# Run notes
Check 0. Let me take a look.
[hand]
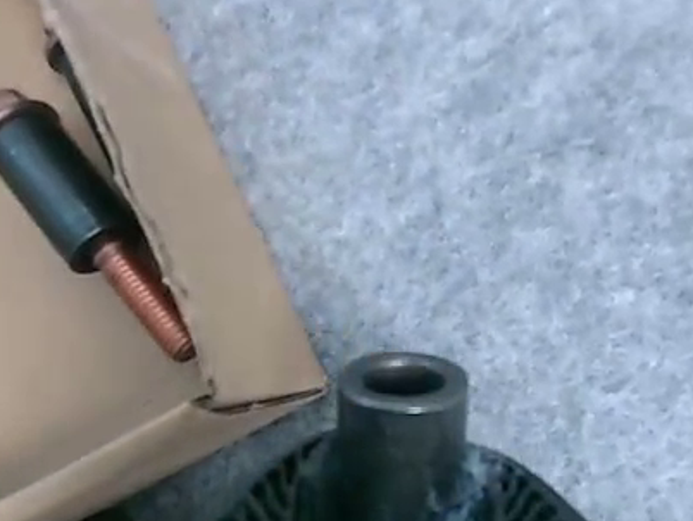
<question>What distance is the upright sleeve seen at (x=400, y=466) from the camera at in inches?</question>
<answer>Approx. 4.0 inches</answer>
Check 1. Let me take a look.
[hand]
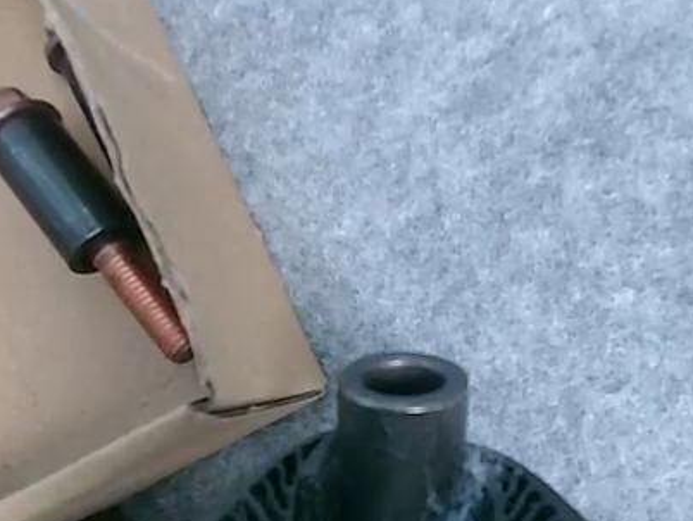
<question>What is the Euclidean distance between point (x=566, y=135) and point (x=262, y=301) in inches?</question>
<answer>Approx. 2.8 inches</answer>
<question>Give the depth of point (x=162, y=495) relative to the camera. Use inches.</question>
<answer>Approx. 7.5 inches</answer>
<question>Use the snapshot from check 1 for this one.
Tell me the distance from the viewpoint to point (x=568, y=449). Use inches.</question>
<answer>Approx. 6.1 inches</answer>
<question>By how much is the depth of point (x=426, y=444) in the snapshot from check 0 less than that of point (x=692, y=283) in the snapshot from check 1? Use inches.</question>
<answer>1.9 inches</answer>
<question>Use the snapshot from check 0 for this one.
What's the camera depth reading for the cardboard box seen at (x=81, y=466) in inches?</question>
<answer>Approx. 5.3 inches</answer>
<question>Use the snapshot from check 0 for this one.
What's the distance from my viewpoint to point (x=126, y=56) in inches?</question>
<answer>Approx. 6.4 inches</answer>
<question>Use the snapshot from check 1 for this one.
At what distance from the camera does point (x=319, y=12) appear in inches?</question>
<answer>Approx. 7.2 inches</answer>
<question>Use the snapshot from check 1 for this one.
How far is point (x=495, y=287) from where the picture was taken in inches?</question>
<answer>Approx. 6.4 inches</answer>
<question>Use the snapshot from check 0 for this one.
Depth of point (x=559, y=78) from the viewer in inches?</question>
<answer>Approx. 6.3 inches</answer>
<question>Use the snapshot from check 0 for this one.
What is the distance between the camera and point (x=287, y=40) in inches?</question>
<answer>Approx. 7.3 inches</answer>
